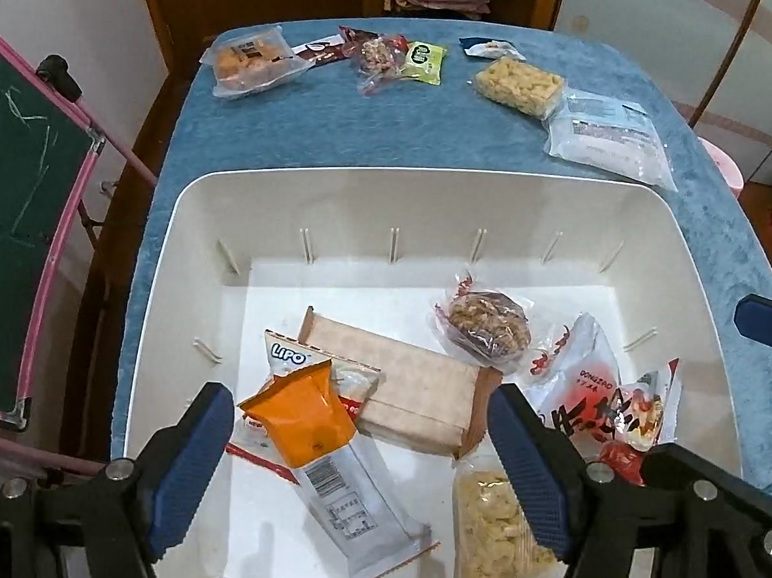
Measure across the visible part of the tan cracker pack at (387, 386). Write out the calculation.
Physical size ≈ 6.1 cm
Edge pixels: (371, 436), (402, 342)
Size in pixels = √((402 − 371)² + (436 − 342)²) = 99 px
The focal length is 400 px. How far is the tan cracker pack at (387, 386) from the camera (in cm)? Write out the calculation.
Depth = focal length × physical size / size in pixels = 400 × 6.1 / 99 = 24.6 cm
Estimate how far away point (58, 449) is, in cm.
75.8
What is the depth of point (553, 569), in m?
0.18
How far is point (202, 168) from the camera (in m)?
0.34
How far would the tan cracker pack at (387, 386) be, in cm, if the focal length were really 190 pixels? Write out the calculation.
Depth = focal length × physical size / size in pixels = 190 × 6.1 / 99 = 11.7 cm
